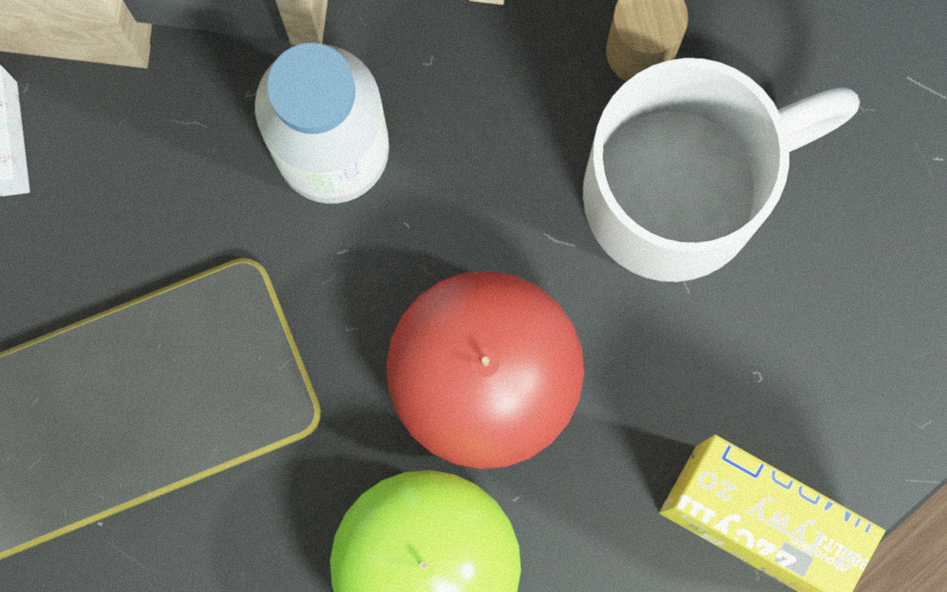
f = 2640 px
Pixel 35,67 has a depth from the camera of 104.9 cm.
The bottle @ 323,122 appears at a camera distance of 91.4 cm.
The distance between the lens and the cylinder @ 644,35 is 98.6 cm.
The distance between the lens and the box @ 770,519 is 94.6 cm.
